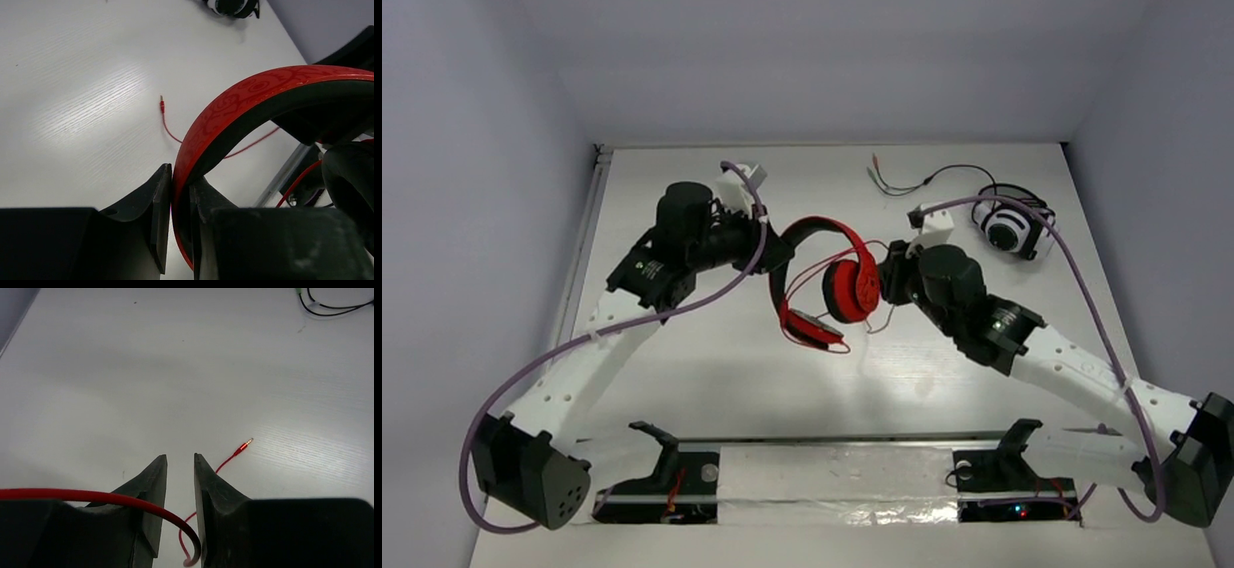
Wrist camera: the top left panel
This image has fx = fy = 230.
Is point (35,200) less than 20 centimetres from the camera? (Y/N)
N.

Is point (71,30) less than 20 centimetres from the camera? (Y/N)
N.

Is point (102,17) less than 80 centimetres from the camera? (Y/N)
Y.

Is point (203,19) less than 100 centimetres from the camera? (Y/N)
Y.

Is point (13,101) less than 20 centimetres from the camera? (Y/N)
N.

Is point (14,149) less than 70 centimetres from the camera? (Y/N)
Y.

